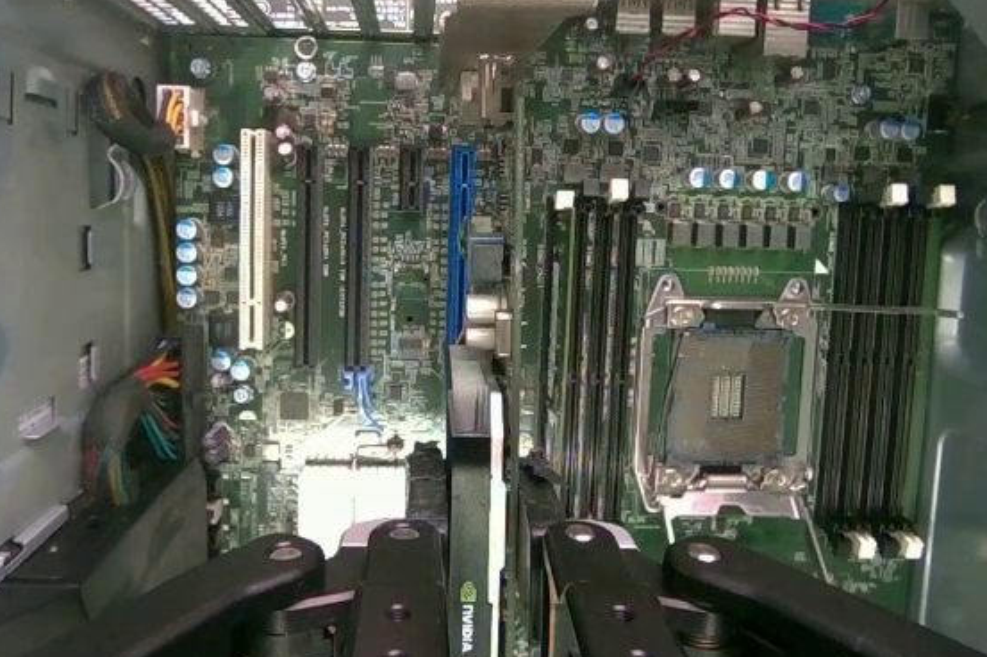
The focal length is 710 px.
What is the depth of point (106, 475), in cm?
22.0
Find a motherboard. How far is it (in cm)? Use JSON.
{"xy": [695, 224], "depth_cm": 28.8}
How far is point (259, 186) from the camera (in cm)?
27.2
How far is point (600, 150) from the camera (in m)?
0.287
